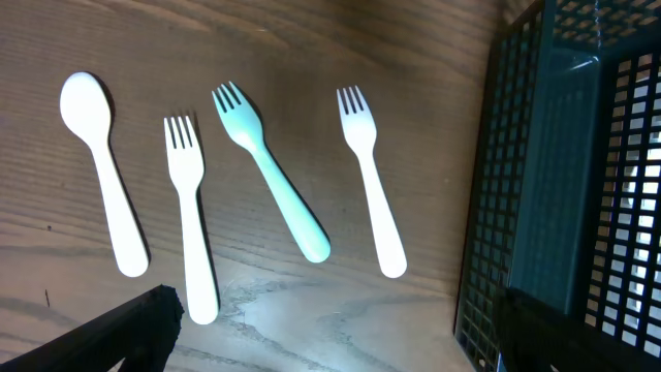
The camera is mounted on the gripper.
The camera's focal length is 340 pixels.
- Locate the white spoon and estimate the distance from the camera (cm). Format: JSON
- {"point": [101, 171], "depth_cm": 25.5}
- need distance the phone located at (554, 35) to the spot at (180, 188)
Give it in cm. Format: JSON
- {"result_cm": null}
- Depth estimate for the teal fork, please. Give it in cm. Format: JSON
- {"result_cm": 26.7}
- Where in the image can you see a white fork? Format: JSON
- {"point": [191, 218]}
